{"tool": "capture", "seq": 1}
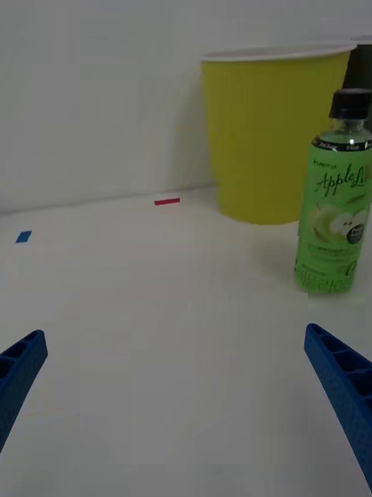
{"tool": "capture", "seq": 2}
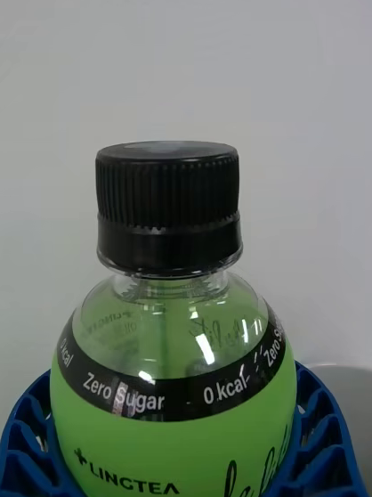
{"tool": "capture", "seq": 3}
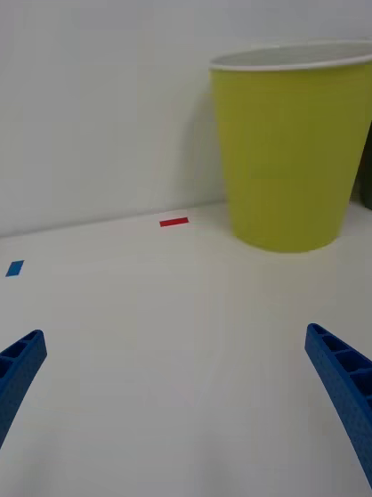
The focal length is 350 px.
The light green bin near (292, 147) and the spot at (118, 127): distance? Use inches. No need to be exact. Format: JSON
{"estimate_in": 10}
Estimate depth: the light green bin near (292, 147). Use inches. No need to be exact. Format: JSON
{"estimate_in": 15}
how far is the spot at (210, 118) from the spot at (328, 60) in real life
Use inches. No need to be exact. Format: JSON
{"estimate_in": 7}
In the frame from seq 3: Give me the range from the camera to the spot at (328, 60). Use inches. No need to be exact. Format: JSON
{"estimate_in": 18}
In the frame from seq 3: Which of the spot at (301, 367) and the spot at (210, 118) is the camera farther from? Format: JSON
{"estimate": "spot at (210, 118)"}
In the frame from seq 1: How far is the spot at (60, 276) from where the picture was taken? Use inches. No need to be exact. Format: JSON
{"estimate_in": 18}
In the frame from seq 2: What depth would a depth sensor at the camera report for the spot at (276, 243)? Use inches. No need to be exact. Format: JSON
{"estimate_in": 13}
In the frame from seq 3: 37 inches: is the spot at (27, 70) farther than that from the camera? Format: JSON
{"estimate": false}
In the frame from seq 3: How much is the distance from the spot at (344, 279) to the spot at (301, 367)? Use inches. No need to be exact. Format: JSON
{"estimate_in": 6}
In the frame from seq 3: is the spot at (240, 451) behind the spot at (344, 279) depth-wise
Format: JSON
{"estimate": false}
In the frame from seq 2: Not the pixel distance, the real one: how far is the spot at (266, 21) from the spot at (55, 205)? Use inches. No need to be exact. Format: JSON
{"estimate_in": 9}
